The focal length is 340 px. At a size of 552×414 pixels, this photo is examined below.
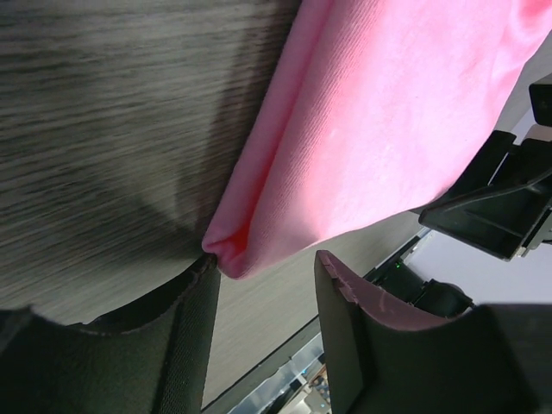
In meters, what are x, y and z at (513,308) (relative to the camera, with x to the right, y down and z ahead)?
(0.024, 0.010, 0.034)

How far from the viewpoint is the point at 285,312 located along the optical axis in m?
0.329

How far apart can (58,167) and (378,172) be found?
131 mm

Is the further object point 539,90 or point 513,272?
point 513,272

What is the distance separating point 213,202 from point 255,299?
130 mm

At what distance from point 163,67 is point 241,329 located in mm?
226

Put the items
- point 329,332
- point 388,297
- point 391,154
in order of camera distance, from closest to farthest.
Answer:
point 388,297 < point 329,332 < point 391,154

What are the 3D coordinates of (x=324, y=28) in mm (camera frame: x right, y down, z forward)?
(13, -49, 91)

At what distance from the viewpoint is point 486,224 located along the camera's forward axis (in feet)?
0.914

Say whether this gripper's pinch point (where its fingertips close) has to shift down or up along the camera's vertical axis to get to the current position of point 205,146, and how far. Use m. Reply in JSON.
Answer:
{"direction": "up", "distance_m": 0.037}

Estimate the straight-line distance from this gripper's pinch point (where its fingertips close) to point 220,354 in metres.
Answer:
0.161

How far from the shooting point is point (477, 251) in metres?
0.816

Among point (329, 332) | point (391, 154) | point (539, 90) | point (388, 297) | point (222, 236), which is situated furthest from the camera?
point (539, 90)

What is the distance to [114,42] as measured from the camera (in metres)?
0.066

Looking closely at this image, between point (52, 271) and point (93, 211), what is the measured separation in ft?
0.072

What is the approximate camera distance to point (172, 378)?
7.5cm

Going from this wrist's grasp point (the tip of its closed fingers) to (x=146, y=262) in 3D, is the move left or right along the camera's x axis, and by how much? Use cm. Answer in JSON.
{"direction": "left", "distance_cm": 4.3}

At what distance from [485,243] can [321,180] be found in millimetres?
223

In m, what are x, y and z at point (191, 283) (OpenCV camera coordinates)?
(-0.025, 0.022, 0.099)

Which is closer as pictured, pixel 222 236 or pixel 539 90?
pixel 222 236

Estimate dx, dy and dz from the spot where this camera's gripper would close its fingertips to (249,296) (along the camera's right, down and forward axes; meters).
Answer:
(-0.015, 0.039, 0.074)

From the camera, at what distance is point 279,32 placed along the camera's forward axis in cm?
9.4

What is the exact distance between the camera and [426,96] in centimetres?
14.6

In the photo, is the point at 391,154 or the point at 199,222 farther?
the point at 391,154

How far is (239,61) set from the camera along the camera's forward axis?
9.1 centimetres

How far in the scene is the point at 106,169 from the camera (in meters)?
0.084

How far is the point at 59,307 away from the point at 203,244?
5.2cm
